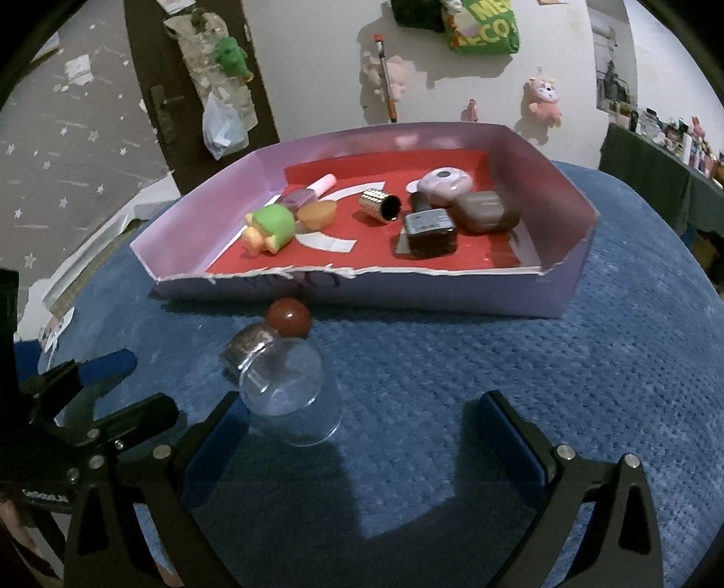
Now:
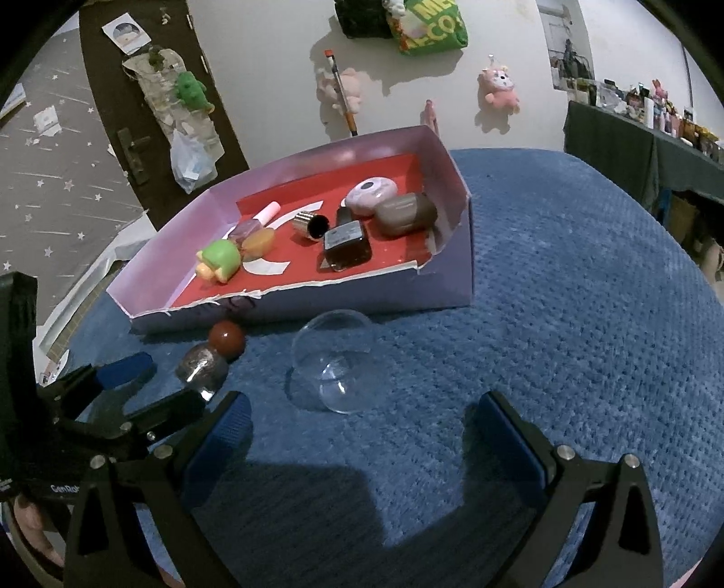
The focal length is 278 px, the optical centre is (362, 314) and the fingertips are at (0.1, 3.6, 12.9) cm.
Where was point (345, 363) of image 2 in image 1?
[439, 363]
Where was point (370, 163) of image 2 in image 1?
[438, 152]
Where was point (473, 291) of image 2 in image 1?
[567, 305]
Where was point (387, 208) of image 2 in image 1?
[470, 202]
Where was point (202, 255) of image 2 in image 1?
[252, 218]
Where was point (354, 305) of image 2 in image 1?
[456, 302]
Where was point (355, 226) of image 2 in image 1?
[443, 215]
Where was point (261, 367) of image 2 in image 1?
[334, 359]
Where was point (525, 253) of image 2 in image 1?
[599, 274]
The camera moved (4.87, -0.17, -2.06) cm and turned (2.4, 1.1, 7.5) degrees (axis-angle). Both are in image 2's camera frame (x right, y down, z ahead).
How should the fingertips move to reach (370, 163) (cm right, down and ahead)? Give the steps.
Match in image 1: (438, 152)
Lens distortion: too large to triangulate
Depth ~ 29.0 cm
Right of the camera ~ 0.9 cm
Down from the camera ~ -17.6 cm
Offset = (right, down, depth) - fingertips = (0.9, -17.6, 29.0) - (0.1, 3.6, 12.9) = (0.8, -21.2, 16.1) cm
Between the fingers? no
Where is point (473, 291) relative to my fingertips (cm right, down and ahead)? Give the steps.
Match in image 1: (567, 305)
Lens distortion: too large to triangulate
Depth ~ 14.6 cm
Right of the camera ~ 6.2 cm
Down from the camera ~ -1.3 cm
Offset = (right, down, depth) - fingertips = (6.2, -1.3, 14.6) - (0.1, 3.6, 12.9) = (6.1, -4.9, 1.7) cm
Between the fingers? no
